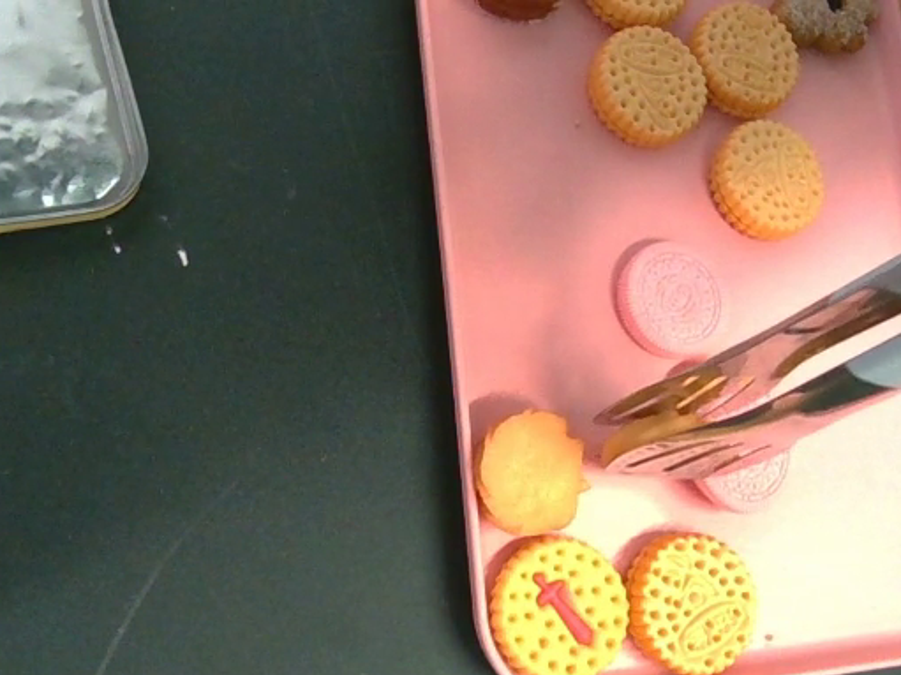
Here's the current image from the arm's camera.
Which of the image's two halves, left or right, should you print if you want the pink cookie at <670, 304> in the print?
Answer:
Right.
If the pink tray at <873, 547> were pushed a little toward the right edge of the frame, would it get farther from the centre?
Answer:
Yes.
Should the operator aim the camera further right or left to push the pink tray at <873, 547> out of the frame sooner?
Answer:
Left.
